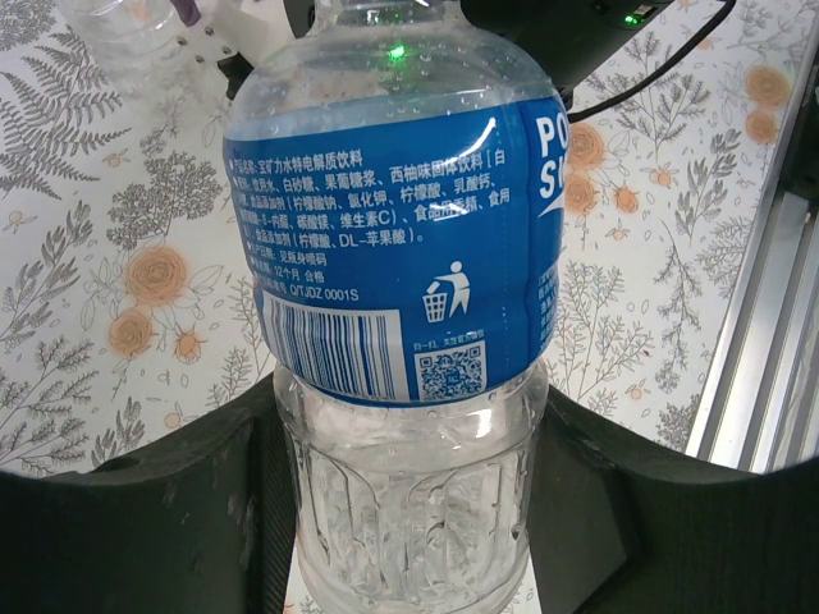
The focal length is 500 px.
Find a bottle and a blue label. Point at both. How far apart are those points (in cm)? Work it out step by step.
Bottle: pixel (397, 143), depth ≈ 8.0 cm
Blue label: pixel (402, 242), depth ≈ 8.6 cm
Gap in the image plane ≈ 1.5 cm
Depth gap = 8.6 − 8.0 = 0.6 cm
Distance = √(gap in the image plane² + depth gap²) = √(1.5² + 0.6²) = 1.6 cm
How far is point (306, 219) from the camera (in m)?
0.087
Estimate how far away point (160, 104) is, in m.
0.365
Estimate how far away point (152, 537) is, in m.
0.064
